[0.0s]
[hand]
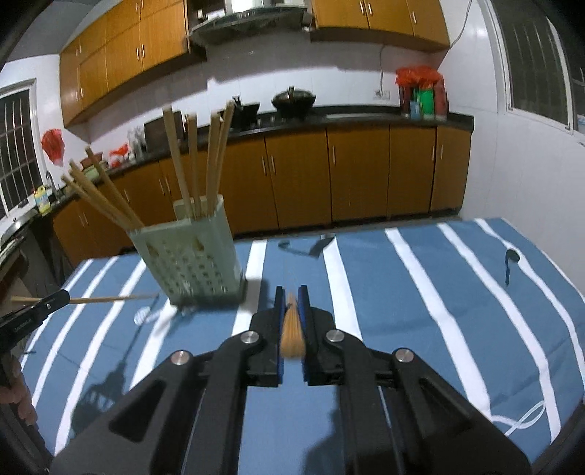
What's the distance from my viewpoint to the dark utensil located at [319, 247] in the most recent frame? ~40.4cm
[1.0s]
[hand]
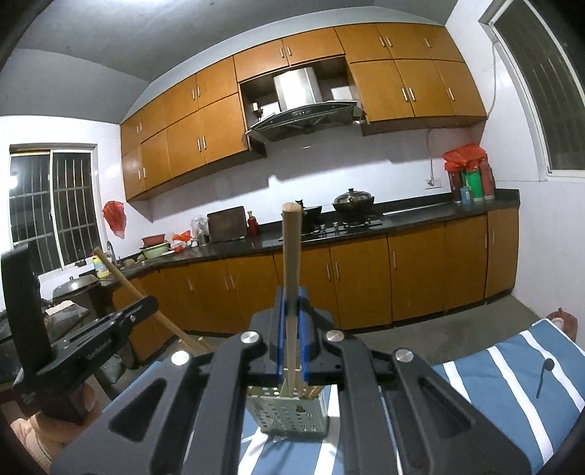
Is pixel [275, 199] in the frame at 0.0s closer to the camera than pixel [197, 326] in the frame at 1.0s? Yes
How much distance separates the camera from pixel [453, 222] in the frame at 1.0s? ~118.8cm
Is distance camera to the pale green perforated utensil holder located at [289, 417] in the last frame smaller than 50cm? Yes
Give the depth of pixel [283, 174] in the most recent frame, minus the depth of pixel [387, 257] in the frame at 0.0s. 160.5cm
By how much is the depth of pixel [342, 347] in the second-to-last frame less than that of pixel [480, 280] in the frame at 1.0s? 112.6cm
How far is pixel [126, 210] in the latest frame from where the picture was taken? ~203.7cm
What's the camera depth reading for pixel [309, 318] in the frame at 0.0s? ~9.1cm
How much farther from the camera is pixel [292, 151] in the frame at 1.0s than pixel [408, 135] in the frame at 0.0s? 67.8cm
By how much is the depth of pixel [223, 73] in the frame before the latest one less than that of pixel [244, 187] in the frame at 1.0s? 61.7cm
